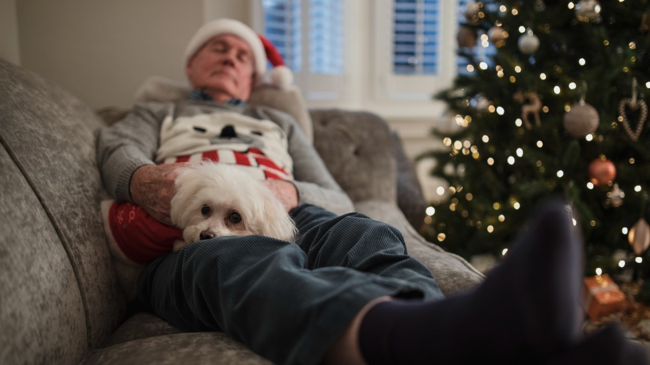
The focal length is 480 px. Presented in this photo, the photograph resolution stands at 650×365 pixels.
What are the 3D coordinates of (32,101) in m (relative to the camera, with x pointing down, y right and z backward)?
(-0.21, -0.75, -1.21)

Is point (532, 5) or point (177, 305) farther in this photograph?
point (532, 5)

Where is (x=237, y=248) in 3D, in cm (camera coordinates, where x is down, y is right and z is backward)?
(13, -17, -94)

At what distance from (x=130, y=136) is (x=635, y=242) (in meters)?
1.96

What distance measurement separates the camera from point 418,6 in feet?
11.4

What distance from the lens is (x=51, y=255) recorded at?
0.94 m

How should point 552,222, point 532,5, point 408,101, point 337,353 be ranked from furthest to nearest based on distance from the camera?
point 408,101, point 532,5, point 337,353, point 552,222

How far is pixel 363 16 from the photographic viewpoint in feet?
11.3

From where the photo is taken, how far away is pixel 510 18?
7.11ft

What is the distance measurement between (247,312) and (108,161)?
75 cm

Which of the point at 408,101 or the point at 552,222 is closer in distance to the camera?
the point at 552,222

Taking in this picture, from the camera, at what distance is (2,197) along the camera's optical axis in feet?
2.84

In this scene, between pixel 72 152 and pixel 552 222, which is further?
pixel 72 152

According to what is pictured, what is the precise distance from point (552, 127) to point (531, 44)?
1.21 feet

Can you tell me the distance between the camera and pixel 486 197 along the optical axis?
238 centimetres

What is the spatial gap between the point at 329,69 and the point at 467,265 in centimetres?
232

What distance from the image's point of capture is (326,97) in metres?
3.29

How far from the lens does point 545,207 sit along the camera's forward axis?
0.63m

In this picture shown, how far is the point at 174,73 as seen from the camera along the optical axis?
2387 mm

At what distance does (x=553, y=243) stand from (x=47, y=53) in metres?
2.33

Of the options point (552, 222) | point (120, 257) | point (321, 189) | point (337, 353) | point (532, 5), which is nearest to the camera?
point (552, 222)

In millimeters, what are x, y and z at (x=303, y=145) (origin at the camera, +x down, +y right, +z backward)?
(-142, -83, -1827)

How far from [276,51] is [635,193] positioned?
1678 millimetres
